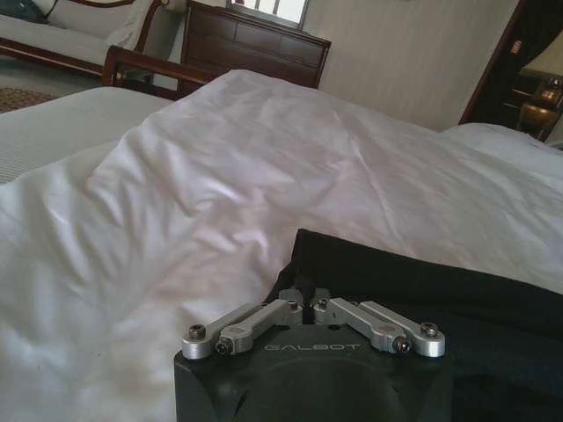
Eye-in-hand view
The spot at pixel (39, 180) and the spot at pixel (76, 49): which of them is farther from the lens? The spot at pixel (76, 49)
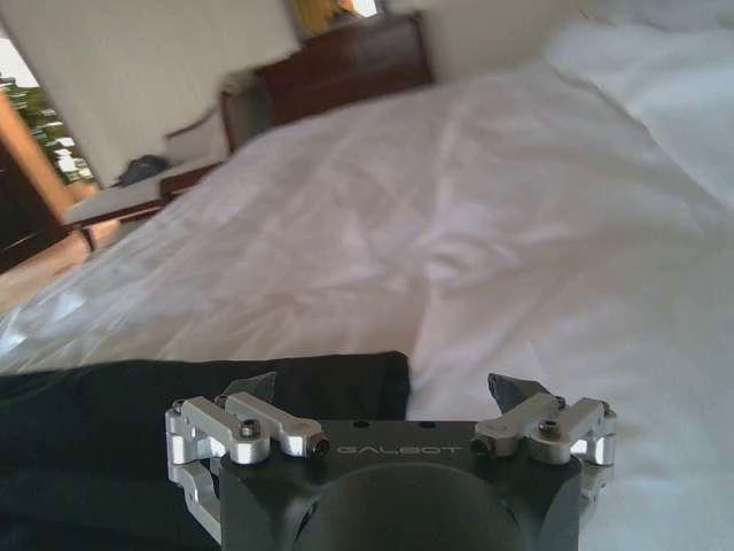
The spot at pixel (260, 141) and the spot at pixel (151, 389): which of them is farther from the lens? The spot at pixel (260, 141)
